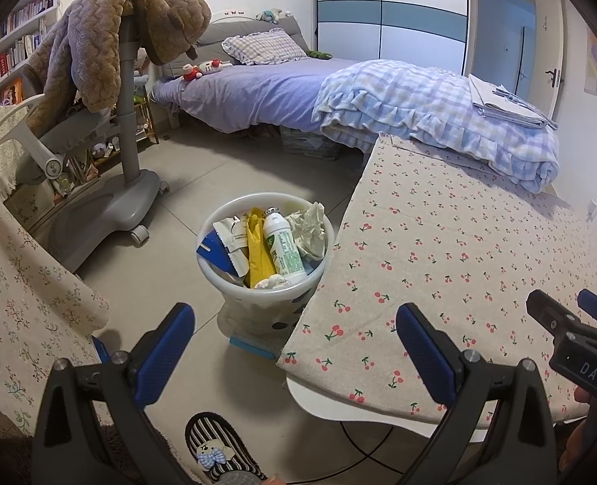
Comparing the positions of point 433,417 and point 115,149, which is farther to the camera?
point 115,149

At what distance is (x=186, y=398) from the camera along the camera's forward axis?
40.7cm

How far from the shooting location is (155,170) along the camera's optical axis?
1.08 m

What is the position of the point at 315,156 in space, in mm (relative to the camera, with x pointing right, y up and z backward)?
(77, 397, -1070)

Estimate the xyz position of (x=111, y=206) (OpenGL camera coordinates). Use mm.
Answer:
(-686, 130, -689)

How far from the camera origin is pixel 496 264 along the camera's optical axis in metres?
0.27

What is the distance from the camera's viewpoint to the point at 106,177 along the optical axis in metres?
1.10

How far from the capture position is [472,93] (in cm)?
40.9

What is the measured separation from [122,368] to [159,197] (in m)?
1.03

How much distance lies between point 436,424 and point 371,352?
102mm

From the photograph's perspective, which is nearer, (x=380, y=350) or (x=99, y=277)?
(x=380, y=350)

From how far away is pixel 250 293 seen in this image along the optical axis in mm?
258

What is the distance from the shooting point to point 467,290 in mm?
244

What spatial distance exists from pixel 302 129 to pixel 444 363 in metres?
0.85

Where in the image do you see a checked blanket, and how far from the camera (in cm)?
(442,104), 43.8 cm

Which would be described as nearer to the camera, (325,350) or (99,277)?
(325,350)

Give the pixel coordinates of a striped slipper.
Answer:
[222,450]

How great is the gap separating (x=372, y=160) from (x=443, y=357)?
1.462 feet

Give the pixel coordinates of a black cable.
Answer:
(366, 455)

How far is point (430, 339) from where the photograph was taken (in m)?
0.08

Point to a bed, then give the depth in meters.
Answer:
(265,84), 0.792 meters

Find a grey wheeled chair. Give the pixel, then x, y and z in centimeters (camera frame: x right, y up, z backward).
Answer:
(119, 194), at (-68.9, 18.1, -73.7)

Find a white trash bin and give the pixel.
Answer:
[241, 301]
